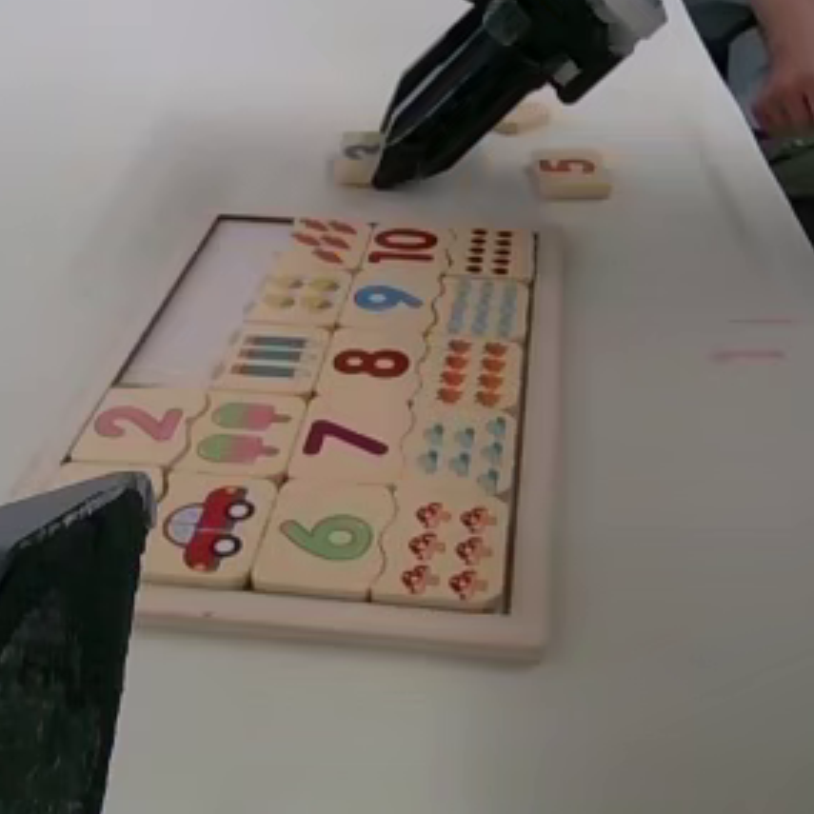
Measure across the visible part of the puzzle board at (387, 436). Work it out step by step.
Real span ~ 12.4 cm
Edge pixels: (76, 421), (555, 445)
Span in pixels = sqrt((555 - 76)**2 + (445 - 421)**2) = 480 px
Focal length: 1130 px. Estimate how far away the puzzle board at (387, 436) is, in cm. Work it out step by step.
Depth = focal length * real span / span in pixels = 1130 * 12.4 / 480 = 29.2 cm
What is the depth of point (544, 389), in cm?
30.9
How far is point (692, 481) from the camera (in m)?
0.28
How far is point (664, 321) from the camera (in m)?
0.34
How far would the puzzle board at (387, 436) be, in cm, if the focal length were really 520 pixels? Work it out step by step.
Depth = focal length * real span / span in pixels = 520 * 12.4 / 480 = 13.4 cm
